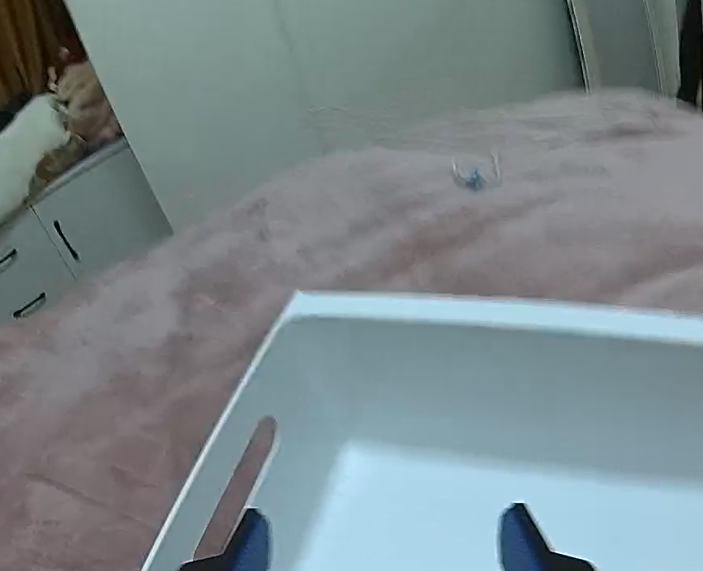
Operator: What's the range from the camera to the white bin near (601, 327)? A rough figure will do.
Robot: 17 cm.
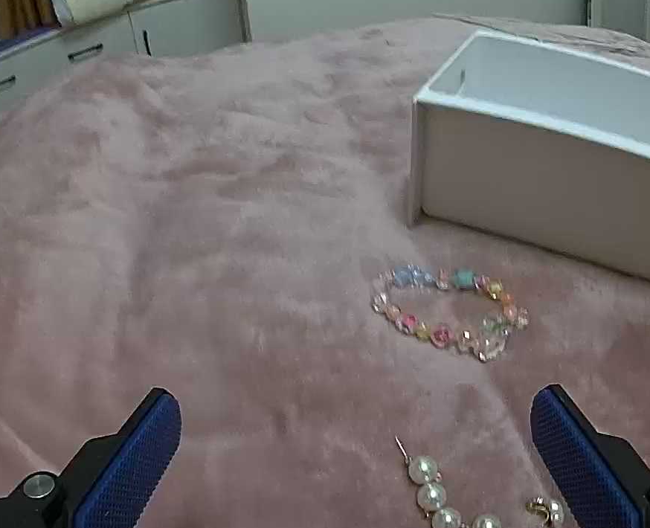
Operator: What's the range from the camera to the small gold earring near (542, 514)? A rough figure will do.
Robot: 16 cm.
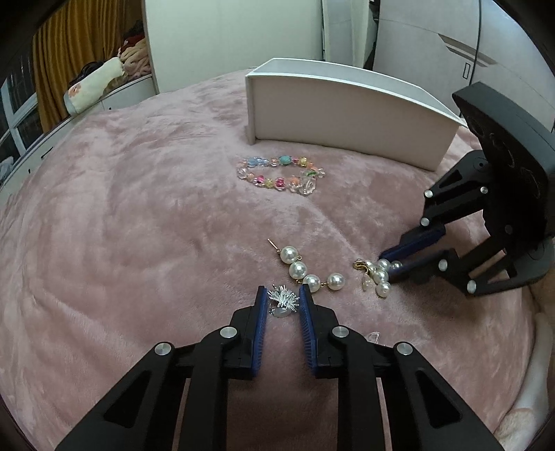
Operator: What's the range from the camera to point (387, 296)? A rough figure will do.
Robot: 13 cm.
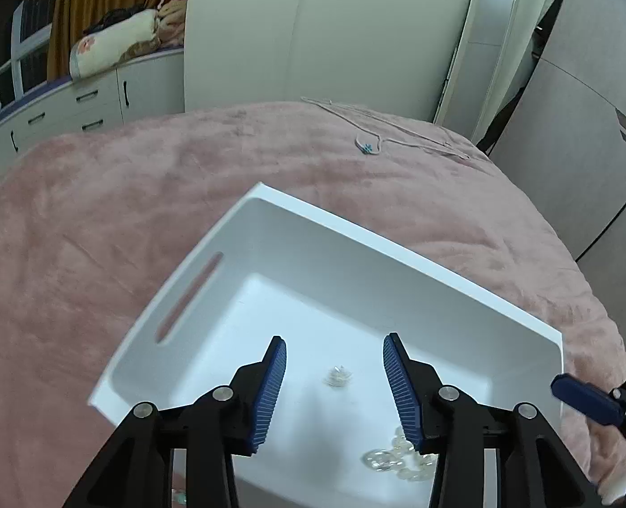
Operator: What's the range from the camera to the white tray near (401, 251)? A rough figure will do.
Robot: 18 cm.
